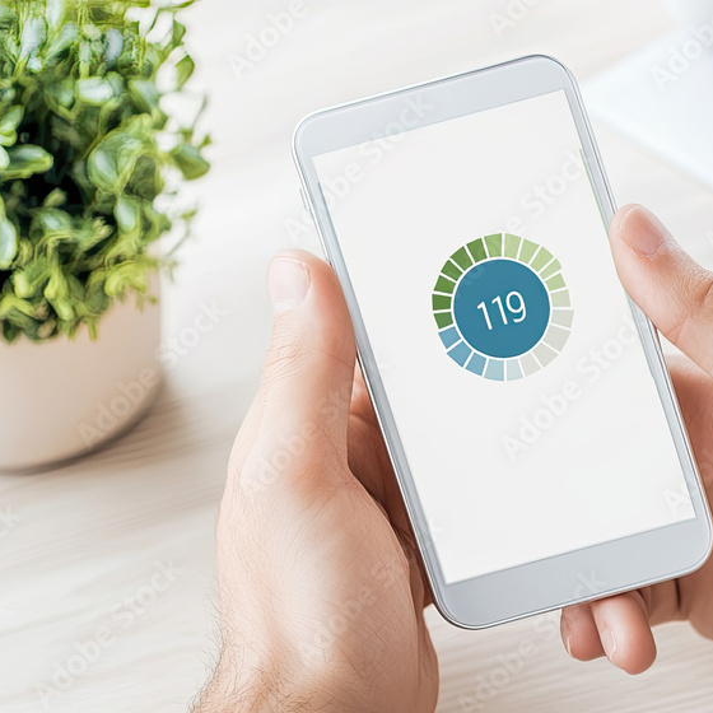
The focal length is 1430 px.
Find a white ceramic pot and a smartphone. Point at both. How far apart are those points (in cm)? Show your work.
White ceramic pot: at (32, 395), depth: about 40.7 cm
Smartphone: at (503, 341), depth: about 40.7 cm
Gap in the image plane: about 13.5 cm
Depth gap = 40.7 - 40.7 = 0.0 cm
Distance = sqrt(gap in the image plane^2 + depth gap^2) = sqrt(13.5^2 + 0.0^2) = 13.5 cm
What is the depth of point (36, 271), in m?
0.373
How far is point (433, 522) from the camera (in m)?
0.402
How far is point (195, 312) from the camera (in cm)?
47.4
